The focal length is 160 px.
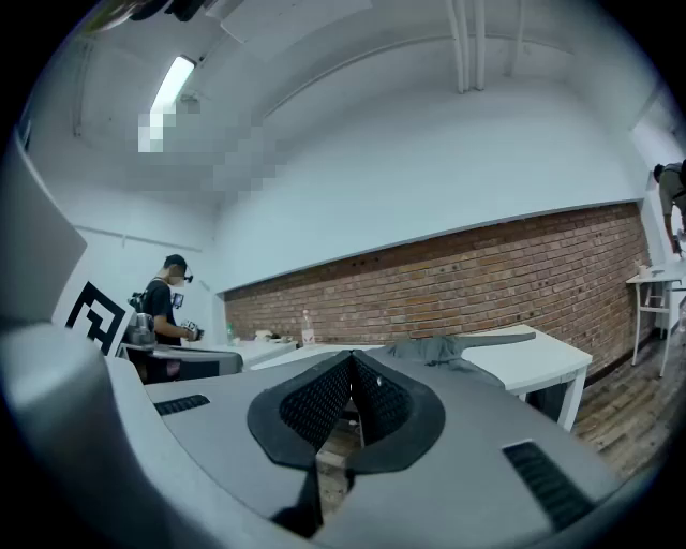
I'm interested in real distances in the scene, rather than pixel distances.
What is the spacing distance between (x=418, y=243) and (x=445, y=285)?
348mm

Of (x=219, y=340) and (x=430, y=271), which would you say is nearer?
(x=430, y=271)

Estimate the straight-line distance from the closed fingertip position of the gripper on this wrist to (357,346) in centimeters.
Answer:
115.9

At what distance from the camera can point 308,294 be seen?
147.8 centimetres

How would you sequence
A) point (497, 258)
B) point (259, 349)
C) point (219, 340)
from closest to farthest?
1. point (497, 258)
2. point (259, 349)
3. point (219, 340)

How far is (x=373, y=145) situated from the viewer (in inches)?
45.73

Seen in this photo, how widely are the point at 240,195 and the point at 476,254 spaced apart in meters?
2.957

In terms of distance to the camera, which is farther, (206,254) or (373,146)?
(206,254)

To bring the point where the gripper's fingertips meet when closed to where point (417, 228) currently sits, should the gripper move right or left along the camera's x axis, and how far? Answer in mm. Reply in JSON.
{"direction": "right", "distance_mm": 433}

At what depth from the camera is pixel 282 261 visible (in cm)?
146.9

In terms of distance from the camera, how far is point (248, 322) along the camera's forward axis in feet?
6.137

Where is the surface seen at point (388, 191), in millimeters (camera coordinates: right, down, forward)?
(268, -601, 1082)

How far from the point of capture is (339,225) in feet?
4.043

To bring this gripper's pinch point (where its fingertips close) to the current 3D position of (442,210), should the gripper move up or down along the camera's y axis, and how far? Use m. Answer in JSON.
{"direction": "up", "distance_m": 0.462}

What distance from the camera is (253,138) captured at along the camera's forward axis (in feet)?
5.259

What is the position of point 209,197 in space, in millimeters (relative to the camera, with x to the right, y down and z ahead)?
(-2670, -1441, 2302)

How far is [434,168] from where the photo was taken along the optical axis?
3.115 feet

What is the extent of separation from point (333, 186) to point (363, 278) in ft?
2.732

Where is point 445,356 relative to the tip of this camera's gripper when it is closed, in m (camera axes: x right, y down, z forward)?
(0.422, 0.311, 0.507)

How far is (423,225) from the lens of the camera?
0.967 m

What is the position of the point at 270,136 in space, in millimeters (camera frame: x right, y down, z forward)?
(-1062, -1811, 1617)

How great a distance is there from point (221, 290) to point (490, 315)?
3.072 m

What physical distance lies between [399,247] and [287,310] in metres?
1.226

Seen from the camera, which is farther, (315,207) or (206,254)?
(206,254)

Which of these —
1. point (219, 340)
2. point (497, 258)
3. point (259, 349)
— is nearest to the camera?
point (497, 258)

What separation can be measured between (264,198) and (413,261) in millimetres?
1822

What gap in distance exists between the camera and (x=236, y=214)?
2019 millimetres
